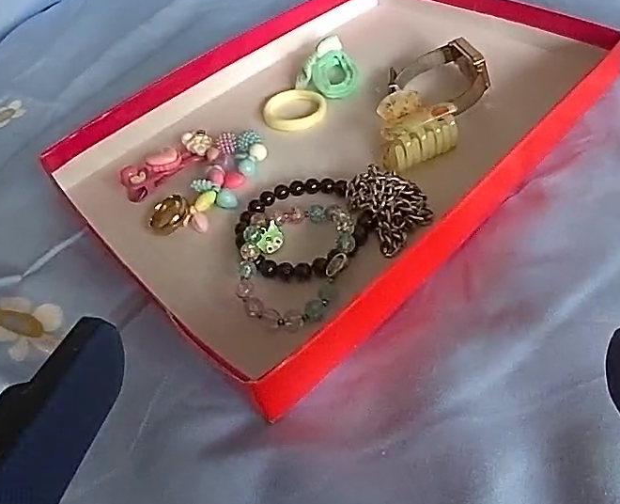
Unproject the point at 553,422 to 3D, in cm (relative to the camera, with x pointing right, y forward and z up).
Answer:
(7.3, 16.2, -5.5)

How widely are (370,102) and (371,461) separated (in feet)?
0.71

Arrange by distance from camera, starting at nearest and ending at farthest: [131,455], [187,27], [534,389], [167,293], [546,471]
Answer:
[546,471], [534,389], [131,455], [167,293], [187,27]

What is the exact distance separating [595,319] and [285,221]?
0.470 feet

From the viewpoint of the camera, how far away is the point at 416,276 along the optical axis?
0.21 metres

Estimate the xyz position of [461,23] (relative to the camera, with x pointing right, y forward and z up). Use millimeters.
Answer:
(105, 369, 157)

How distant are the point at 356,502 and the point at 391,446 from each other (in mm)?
22

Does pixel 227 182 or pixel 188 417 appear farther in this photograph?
pixel 227 182

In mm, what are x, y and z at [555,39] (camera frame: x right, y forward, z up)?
(155, 323, 131)

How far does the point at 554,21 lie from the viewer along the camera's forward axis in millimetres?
317

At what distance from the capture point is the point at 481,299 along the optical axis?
0.21 metres

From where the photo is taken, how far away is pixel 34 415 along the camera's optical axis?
0.08m

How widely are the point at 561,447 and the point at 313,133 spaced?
0.21m

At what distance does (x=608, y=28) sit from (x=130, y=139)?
0.979ft

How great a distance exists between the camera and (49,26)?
2.050 feet

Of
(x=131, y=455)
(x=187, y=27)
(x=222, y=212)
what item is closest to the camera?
(x=131, y=455)

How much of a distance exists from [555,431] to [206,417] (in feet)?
0.39

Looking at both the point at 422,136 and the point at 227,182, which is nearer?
the point at 422,136

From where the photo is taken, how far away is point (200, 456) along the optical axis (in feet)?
0.61

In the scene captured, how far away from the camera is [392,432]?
0.18 meters

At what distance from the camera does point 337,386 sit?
0.650 ft

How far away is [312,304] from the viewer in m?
0.23

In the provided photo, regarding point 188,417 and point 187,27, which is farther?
point 187,27
